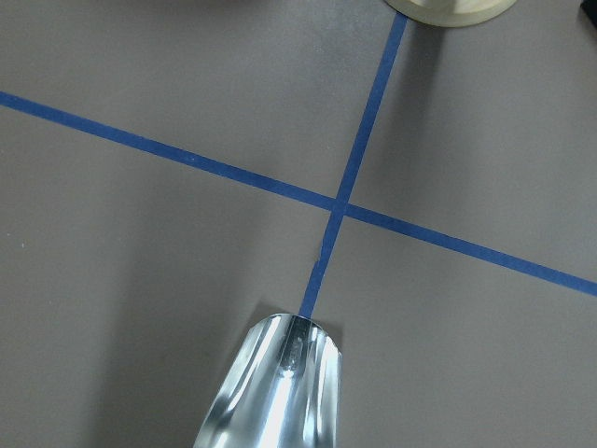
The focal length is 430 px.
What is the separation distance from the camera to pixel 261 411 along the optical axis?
0.300 metres

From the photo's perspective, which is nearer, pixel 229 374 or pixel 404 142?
pixel 229 374

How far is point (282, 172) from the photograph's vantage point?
33.0 cm

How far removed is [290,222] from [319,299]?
0.206 ft

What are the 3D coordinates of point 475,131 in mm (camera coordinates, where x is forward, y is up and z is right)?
(333, 71, 136)

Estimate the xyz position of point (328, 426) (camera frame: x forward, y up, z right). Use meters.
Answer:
(0.309, -0.146, 0.021)

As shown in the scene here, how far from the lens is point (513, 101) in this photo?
334 mm

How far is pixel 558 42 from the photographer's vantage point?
0.336 meters

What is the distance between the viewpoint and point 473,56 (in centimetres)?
33.4

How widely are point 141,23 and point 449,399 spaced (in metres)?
0.371

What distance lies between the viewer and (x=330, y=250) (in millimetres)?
330

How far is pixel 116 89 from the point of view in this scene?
0.327 m

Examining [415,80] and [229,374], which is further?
[415,80]

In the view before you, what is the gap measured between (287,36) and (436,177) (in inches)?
6.18

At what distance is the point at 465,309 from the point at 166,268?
23.1cm

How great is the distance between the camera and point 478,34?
33.4 centimetres

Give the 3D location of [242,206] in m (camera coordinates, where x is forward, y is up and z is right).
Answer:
(0.329, 0.012, -0.043)

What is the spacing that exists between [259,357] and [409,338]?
0.115 m

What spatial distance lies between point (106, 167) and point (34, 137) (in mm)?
59

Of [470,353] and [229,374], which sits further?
[470,353]

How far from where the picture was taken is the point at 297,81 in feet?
1.083
